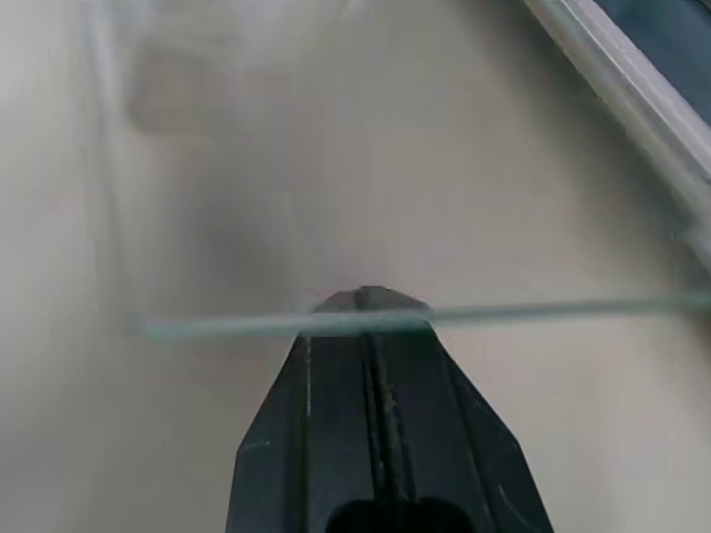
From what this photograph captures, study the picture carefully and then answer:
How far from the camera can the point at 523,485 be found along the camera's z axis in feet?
0.203

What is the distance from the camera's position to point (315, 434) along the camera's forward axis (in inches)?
2.49

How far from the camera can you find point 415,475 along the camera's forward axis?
60 mm

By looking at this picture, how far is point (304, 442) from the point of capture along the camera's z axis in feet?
0.206

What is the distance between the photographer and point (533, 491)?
2.43 inches

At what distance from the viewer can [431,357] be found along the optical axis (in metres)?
0.074

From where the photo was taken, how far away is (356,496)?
0.058m

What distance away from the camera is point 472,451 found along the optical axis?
6.3 centimetres

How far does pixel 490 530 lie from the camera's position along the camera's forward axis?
0.057 metres
